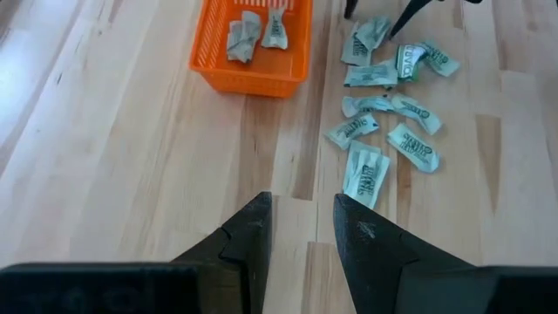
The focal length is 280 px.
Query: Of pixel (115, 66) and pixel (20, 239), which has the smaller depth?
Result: pixel (20, 239)
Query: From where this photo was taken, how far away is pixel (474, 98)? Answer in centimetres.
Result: 33.2
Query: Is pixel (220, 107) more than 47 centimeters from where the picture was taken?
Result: no
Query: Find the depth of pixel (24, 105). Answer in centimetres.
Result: 30.0
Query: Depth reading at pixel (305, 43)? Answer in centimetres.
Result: 27.4
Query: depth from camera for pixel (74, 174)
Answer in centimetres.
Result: 27.9
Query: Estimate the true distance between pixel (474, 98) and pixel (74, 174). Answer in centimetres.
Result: 44.8
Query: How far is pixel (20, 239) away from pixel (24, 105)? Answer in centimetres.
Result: 14.2
